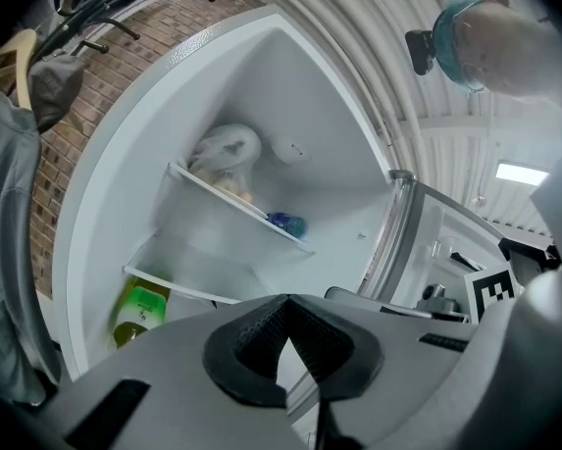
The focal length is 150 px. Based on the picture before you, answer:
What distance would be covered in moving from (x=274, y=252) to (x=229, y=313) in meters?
0.510

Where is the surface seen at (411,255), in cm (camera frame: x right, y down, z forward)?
(27.1, 6.5, 24.3)

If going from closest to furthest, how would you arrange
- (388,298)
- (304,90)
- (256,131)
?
(304,90), (388,298), (256,131)

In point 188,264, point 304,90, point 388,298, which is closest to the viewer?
point 304,90

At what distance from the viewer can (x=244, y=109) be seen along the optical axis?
29.3cm

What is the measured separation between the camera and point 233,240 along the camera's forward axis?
584 mm

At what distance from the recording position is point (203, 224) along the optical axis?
0.509 metres

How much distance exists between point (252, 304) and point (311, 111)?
1.030 ft

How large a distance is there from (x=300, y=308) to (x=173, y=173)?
12.87 inches

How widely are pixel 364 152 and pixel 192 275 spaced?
660 millimetres

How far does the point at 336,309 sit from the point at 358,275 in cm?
28.7

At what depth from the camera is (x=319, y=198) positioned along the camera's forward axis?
520 mm

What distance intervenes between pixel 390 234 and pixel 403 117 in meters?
1.346

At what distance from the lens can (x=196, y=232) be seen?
0.501m

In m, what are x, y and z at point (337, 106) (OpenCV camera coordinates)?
(0.094, -0.202, 0.200)

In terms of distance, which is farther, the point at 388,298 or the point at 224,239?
the point at 224,239

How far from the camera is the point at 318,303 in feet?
0.290

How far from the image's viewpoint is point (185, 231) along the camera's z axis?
48.0 centimetres

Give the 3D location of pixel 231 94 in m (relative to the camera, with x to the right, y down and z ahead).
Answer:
(-0.109, -0.278, 0.248)

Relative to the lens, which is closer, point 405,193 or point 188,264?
point 405,193

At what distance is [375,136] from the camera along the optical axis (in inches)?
9.42

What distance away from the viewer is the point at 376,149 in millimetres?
251

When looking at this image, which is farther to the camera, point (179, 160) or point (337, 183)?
point (337, 183)
